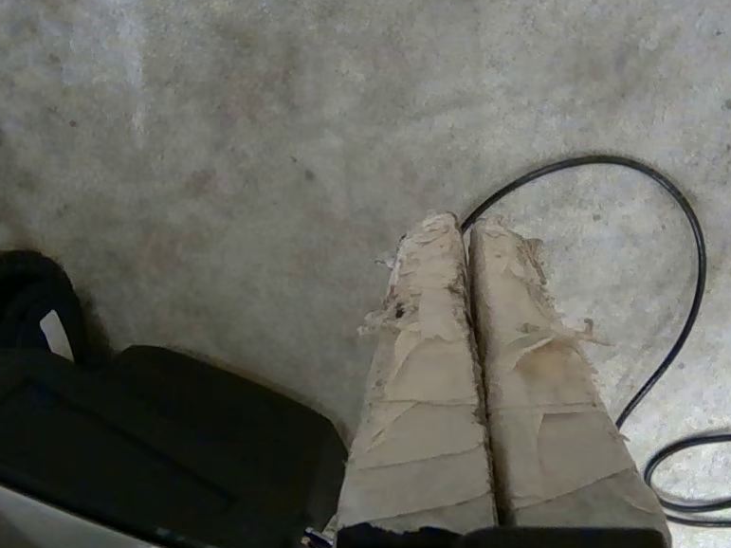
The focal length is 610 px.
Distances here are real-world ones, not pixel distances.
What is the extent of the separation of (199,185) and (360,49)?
6.19 inches

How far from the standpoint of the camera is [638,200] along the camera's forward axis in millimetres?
436

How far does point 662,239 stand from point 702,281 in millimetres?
47

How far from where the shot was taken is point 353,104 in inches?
16.83

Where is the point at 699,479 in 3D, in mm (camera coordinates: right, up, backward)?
(318, -196, -553)

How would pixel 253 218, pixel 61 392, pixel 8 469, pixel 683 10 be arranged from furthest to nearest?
pixel 253 218
pixel 683 10
pixel 61 392
pixel 8 469

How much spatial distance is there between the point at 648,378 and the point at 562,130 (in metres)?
0.232

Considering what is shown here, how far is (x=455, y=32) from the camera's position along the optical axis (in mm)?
400

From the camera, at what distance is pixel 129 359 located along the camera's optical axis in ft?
1.671

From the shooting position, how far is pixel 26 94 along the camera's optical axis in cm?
44.8

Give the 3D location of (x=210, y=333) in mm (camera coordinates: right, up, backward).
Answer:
(-130, -50, -522)

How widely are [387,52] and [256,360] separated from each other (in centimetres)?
27.6

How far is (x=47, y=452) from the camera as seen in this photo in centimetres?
29.1

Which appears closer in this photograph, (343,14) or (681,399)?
(343,14)

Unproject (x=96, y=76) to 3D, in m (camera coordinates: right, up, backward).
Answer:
(-0.187, 0.138, -0.438)

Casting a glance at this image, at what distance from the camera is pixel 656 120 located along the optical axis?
1.346ft

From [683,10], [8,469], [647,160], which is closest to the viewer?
[8,469]

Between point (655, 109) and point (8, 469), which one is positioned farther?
point (655, 109)

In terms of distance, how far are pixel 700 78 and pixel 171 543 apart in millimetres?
426

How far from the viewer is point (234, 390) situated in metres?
0.506

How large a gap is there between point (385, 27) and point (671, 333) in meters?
0.329

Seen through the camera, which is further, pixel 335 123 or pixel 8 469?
pixel 335 123

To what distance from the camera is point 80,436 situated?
12.12 inches
